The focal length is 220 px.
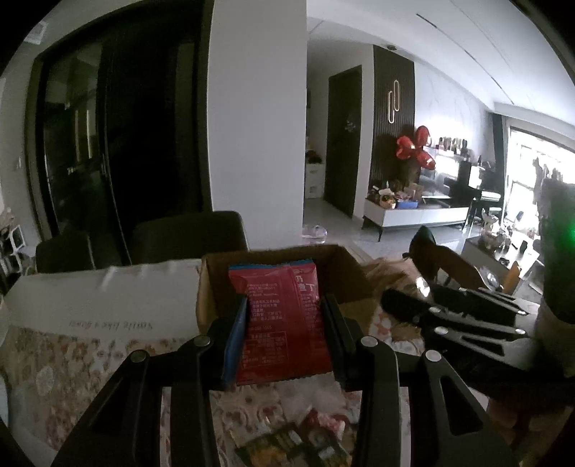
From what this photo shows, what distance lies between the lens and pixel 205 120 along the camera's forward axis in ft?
3.389

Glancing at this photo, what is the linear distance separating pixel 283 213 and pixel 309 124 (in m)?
2.946

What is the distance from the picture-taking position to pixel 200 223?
0.628 metres

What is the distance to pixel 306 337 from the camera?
0.099 m

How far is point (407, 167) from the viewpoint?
7.416ft

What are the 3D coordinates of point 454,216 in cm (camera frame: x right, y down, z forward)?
(249.0, -41.2, 253.7)

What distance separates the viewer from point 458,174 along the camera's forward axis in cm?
259.5

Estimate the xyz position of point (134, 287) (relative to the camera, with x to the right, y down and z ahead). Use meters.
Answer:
(-0.391, 0.112, 0.471)

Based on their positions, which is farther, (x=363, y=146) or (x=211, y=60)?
(x=363, y=146)

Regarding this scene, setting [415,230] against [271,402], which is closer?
[271,402]

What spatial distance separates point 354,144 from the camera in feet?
8.316

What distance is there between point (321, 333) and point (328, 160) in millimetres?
3492

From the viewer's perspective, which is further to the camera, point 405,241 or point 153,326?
point 405,241

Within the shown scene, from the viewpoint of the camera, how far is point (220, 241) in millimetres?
644

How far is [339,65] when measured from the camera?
7.608ft

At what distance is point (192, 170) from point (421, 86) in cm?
289.2

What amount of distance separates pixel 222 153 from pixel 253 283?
1.219 meters

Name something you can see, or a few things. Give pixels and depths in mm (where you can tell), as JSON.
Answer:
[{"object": "red snack packet", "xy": [284, 323], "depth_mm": 102}, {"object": "open cardboard box", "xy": [212, 287]}]
